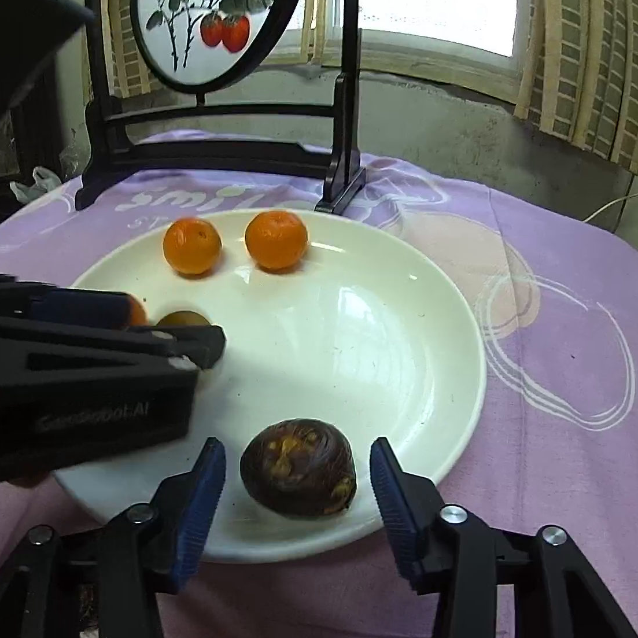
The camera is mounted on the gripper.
- breadth of the dark brown wrinkled round fruit at column 298, row 467: 4 centimeters
- the white plate at column 365, row 341 to the dark brown wrinkled round fruit at column 298, row 467 dist: 11 centimeters
- depth to the white plate at column 365, row 341: 21 centimeters
